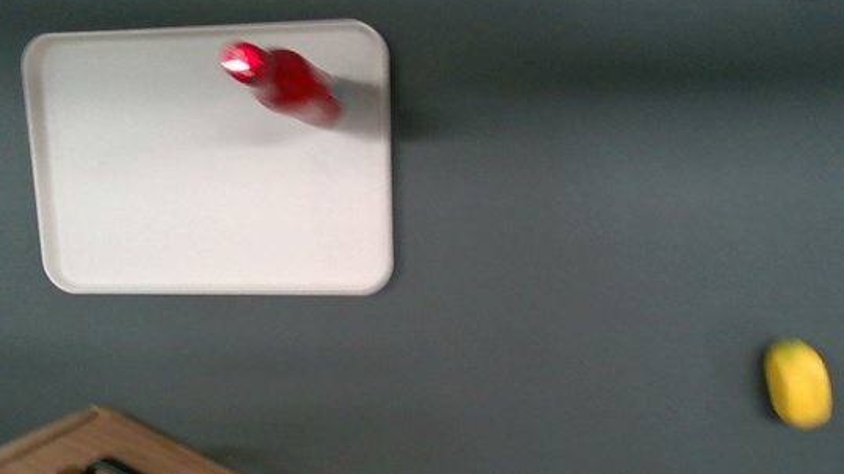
the yellow lemon located at 799,383 length estimate:
8.5 cm
the tray located at 206,204 span across:
26.9 cm
the tray located at 206,204 max extent:
38.1 cm
shallower of the coke bottle located at 286,80 and the tray located at 206,204:
the coke bottle
distance between the yellow lemon located at 799,383 and the coke bottle located at 286,80:
52.0 cm
